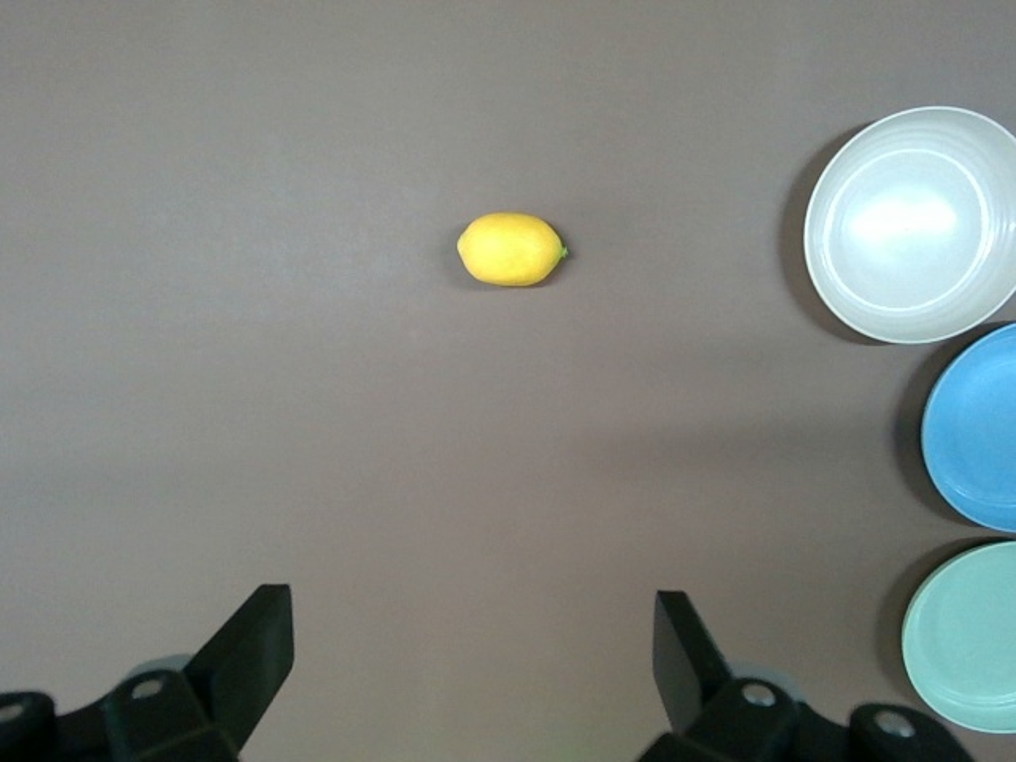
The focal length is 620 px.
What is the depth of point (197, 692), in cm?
11.7
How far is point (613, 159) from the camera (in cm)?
54.6
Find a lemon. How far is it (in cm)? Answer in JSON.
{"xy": [505, 246], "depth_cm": 50.9}
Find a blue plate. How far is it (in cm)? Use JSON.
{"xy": [969, 432], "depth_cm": 56.2}
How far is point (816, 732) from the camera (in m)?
0.102
